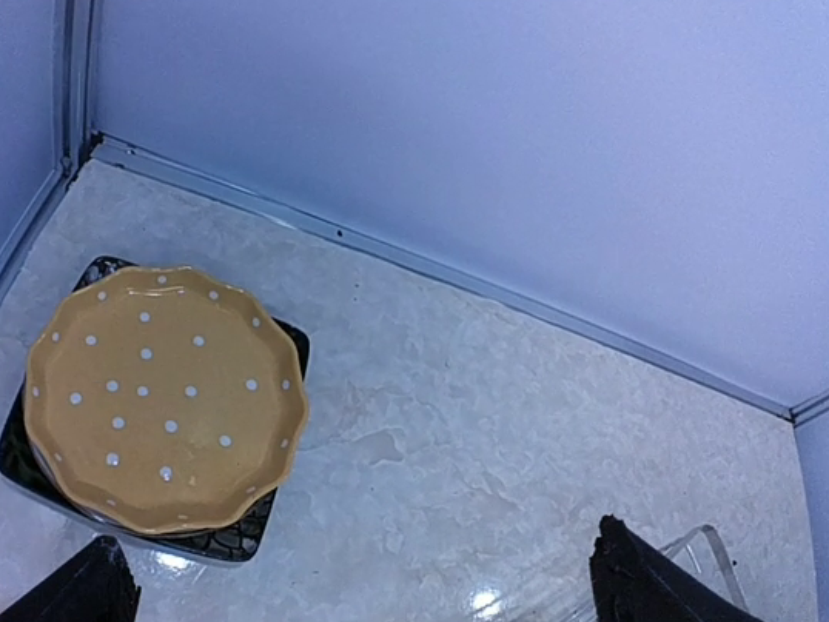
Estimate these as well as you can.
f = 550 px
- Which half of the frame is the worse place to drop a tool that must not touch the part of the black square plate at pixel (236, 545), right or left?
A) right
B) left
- B
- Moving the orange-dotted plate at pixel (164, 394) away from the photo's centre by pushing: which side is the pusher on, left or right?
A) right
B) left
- A
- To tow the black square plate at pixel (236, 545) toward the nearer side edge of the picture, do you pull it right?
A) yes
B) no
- B
